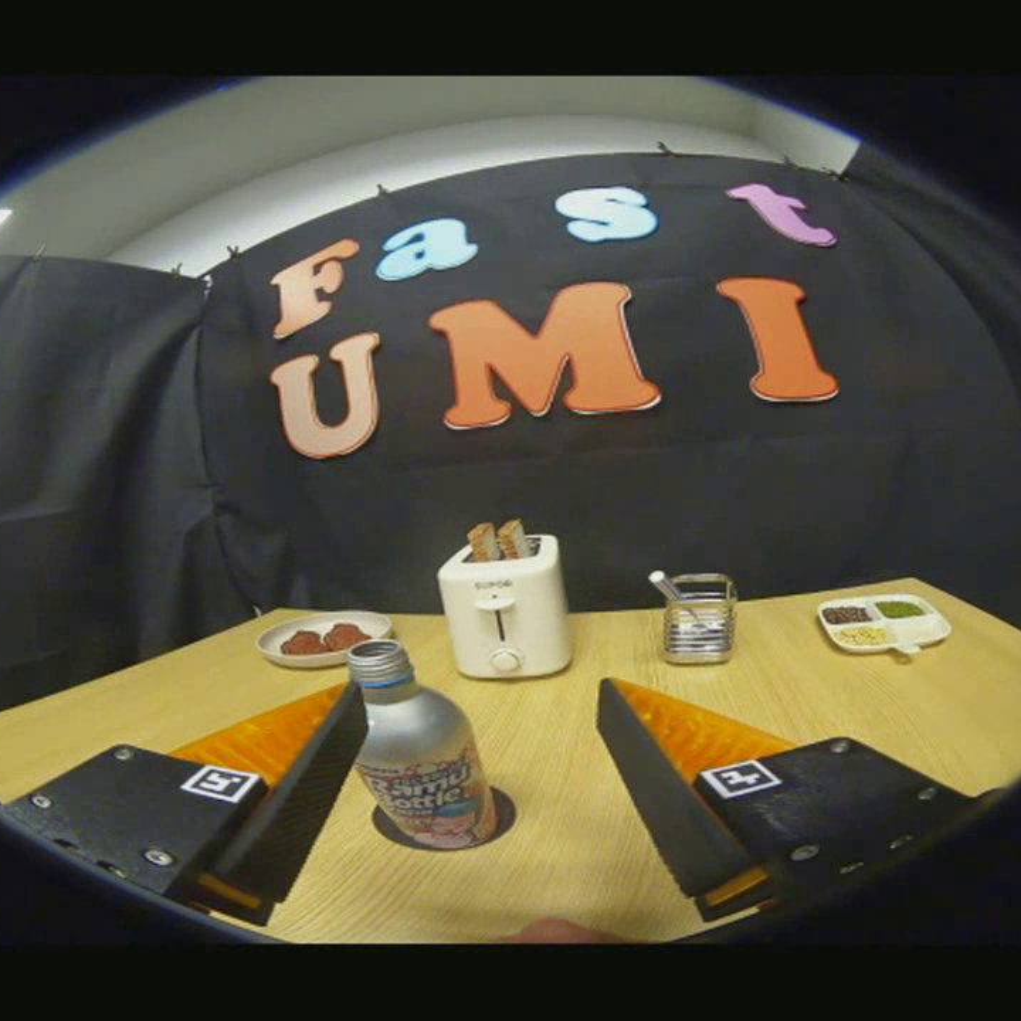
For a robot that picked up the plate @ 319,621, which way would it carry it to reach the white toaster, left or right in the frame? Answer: Right
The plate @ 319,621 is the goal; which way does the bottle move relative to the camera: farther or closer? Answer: Farther
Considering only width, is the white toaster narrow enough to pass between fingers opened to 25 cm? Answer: Yes
